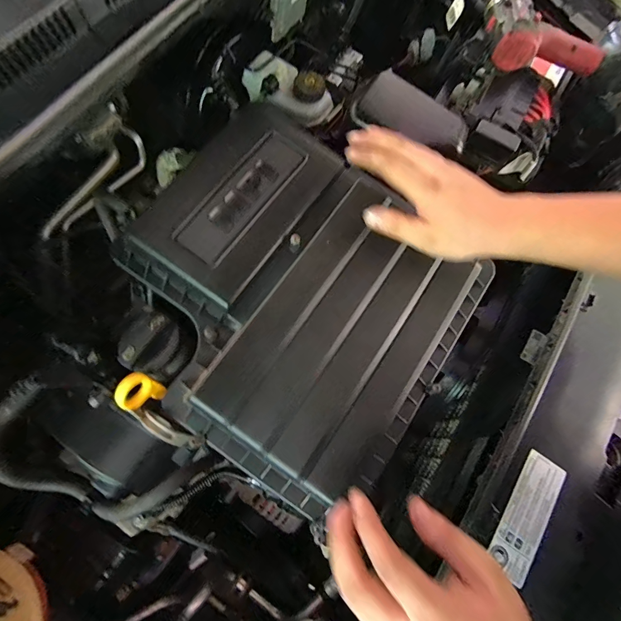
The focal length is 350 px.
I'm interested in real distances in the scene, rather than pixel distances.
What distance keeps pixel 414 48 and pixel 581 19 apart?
0.909ft

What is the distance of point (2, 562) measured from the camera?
32.8 centimetres

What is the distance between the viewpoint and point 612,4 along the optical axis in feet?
2.009

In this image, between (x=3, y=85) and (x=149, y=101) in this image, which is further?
(x=149, y=101)

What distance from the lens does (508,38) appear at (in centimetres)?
46.0

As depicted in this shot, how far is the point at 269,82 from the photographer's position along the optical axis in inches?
21.54

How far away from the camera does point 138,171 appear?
580 mm

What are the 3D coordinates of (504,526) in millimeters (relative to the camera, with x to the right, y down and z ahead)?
(206, 229, 371)

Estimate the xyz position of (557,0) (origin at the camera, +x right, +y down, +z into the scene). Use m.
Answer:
(0.432, -0.541, 0.609)

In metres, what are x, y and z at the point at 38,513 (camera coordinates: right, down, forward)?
(-0.350, 0.262, 0.450)

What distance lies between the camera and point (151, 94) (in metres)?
0.574

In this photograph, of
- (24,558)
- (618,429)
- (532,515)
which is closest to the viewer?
(24,558)

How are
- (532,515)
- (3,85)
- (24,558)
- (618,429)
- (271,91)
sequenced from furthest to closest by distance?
(271,91), (618,429), (532,515), (24,558), (3,85)

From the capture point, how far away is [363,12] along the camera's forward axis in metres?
0.620

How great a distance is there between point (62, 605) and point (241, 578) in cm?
24.8

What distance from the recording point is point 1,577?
316 mm

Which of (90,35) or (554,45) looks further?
(554,45)

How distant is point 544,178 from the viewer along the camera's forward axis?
636 mm

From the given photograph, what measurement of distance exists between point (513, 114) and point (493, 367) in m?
0.372

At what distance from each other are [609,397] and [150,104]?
2.641 feet

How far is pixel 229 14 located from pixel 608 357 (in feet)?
2.388

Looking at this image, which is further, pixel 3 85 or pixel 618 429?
pixel 618 429

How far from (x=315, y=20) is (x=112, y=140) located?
46.0cm
